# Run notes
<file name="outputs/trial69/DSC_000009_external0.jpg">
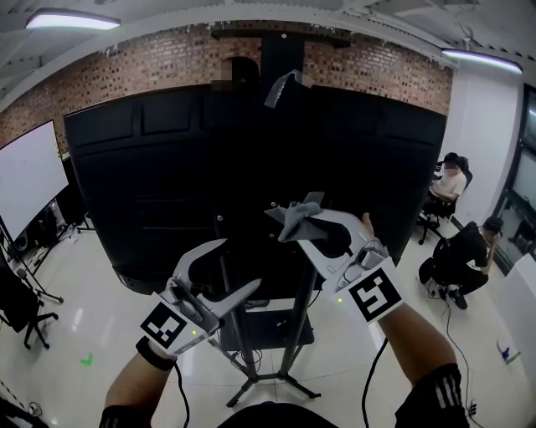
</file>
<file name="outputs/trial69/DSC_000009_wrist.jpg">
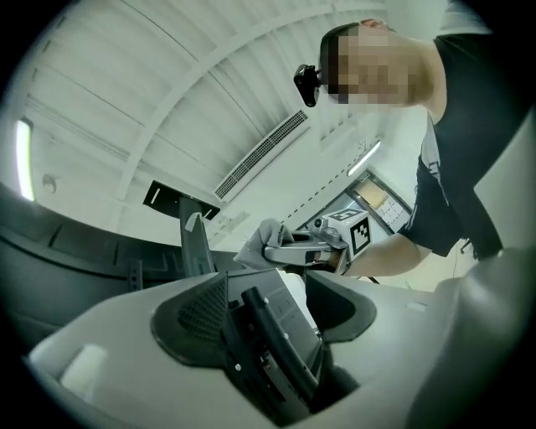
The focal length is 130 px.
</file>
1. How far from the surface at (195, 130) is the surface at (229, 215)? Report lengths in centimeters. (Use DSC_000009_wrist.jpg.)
117
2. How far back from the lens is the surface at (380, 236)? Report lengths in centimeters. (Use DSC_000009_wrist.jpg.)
264
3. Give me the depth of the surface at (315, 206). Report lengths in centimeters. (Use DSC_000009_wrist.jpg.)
352
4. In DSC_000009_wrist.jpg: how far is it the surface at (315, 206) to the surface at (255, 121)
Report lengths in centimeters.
286
